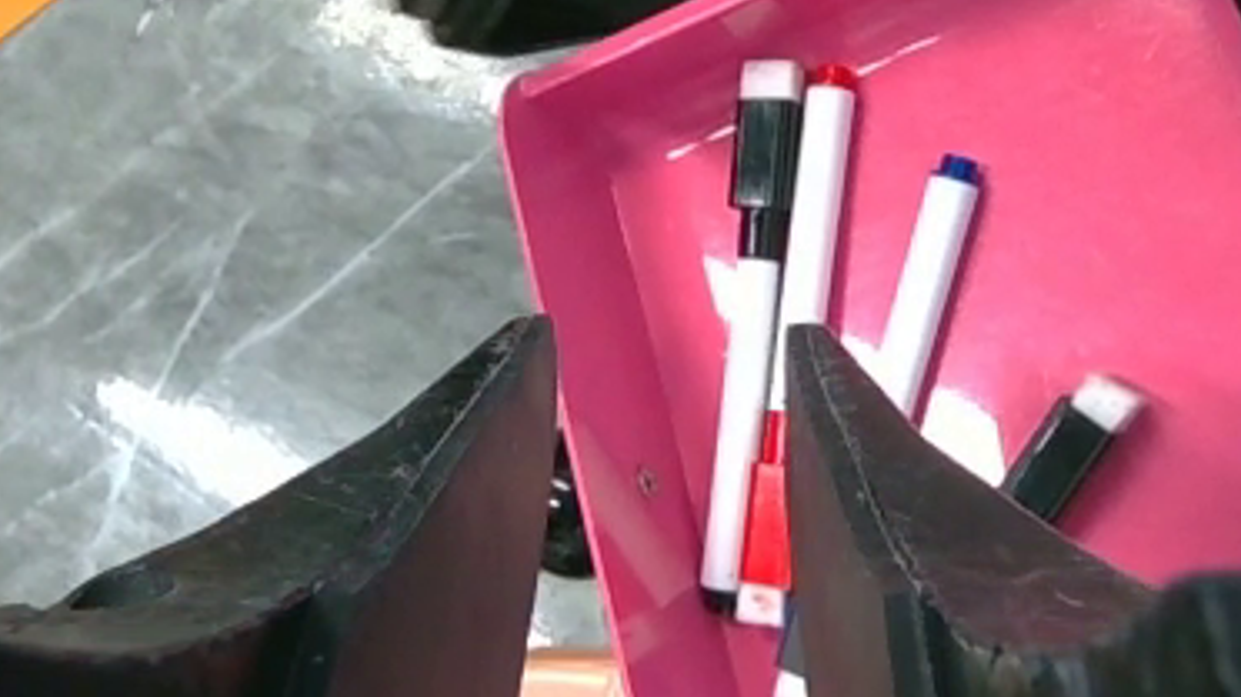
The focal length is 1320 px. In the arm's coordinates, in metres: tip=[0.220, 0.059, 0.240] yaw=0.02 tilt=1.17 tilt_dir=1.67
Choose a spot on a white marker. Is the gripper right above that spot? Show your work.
White marker: at (768, 115)
Going straight down, the gripper lands at: (858, 490)
Gap right in the image: about -0.005 m
Gap up in the image: about 0.067 m
Image right, in the arm's axes = (cos(yaw), sin(yaw)) = (cos(0.02), sin(0.02)) = (1.000, 0.020)
Image up, in the arm's axes = (-sin(yaw), cos(yaw)) = (-0.020, 1.000)
Move = gap right * image right + gap up * image up = -0.005 * (1.000, 0.020) + 0.067 * (-0.020, 1.000) = (-0.006, 0.067) m
Goal = tip + move = (0.220, 0.059) + (-0.006, 0.067) = (0.214, 0.126) m
Length of the move = sqrt((-0.006)^2 + 0.067^2) = 0.067 m
Lined up (within 0.02 m)? 0.067 >= 0.02, so no
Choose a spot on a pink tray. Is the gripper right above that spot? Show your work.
Pink tray: at (1035, 21)
Going straight down, the gripper lands at: (858, 490)
Gap right in the image: about 0.050 m
Gap up in the image: about 0.081 m
Image right, in the arm's axes = (cos(yaw), sin(yaw)) = (cos(0.02), sin(0.02)) = (1.000, 0.020)
Image up, in the arm's axes = (-sin(yaw), cos(yaw)) = (-0.020, 1.000)
Move = gap right * image right + gap up * image up = 0.050 * (1.000, 0.020) + 0.081 * (-0.020, 1.000) = (0.048, 0.082) m
Goal = tip + move = (0.220, 0.059) + (0.048, 0.082) = (0.268, 0.141) m
Length of the move = sqrt(0.048^2 + 0.082^2) = 0.095 m
Lined up (within 0.02 m)? 0.095 >= 0.02, so no
